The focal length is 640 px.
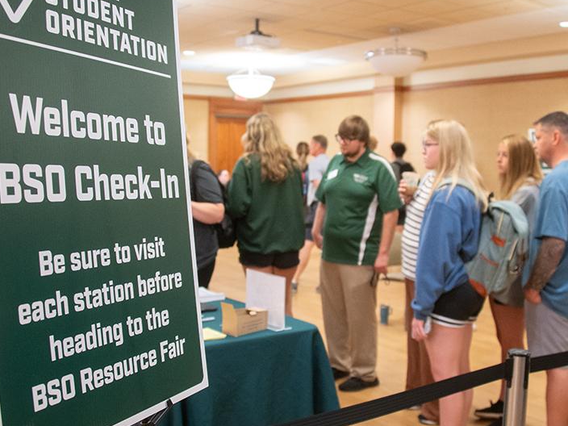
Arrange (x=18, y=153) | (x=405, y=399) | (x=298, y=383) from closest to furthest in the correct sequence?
1. (x=18, y=153)
2. (x=405, y=399)
3. (x=298, y=383)

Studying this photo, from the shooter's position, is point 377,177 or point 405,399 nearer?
point 405,399

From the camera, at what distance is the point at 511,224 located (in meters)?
2.72

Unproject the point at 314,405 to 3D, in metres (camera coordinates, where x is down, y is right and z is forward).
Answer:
(0.79, 0.12, 2.65)

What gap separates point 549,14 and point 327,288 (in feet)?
16.1

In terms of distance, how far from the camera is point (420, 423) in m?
3.40

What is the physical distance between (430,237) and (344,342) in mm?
1455

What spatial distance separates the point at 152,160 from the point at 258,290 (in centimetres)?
149

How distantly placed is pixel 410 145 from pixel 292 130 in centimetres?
324

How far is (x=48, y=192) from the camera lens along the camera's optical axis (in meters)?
0.97

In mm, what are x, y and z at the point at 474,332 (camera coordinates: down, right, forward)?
(969, 1544, 5249)

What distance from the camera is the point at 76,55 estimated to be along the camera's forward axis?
1038 mm

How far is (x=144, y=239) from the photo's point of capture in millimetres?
1187

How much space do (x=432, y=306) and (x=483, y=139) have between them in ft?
23.9

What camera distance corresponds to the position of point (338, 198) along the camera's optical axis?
3773 millimetres

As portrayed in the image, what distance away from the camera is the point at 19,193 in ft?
3.04

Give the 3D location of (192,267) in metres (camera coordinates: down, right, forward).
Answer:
(0.11, -0.19, 1.31)

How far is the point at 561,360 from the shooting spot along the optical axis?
2127mm

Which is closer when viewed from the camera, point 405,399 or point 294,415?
point 405,399

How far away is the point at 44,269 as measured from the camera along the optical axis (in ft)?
3.18

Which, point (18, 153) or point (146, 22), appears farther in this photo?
point (146, 22)

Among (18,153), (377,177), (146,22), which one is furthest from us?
(377,177)

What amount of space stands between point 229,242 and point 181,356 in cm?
256
